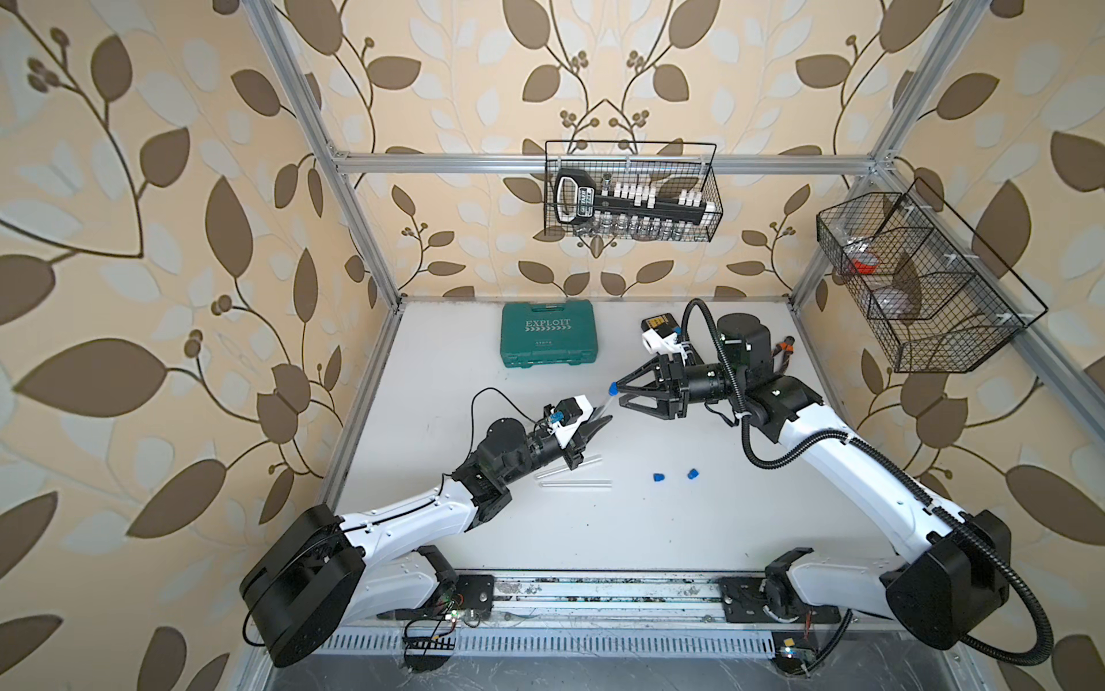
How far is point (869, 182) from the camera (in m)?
0.941
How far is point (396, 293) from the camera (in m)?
1.249
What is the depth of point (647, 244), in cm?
111.8
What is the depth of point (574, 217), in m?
0.901
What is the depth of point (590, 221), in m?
0.900
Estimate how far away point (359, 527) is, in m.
0.468
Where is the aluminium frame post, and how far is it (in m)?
(355, 202), 1.020 m
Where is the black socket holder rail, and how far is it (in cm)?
(576, 200), 86.3 cm
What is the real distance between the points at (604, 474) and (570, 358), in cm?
29.5
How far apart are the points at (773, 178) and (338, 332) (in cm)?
107.9
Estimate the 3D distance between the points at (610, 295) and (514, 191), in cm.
42.1
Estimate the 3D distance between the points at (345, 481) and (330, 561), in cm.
49.4
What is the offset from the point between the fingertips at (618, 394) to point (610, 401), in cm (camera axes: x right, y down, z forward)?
-1.2, 1.1, 0.9
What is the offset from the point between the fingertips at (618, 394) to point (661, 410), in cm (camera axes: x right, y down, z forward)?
6.8, 2.5, 0.1
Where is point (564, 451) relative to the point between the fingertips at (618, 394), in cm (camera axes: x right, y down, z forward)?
-8.5, 9.3, 1.7
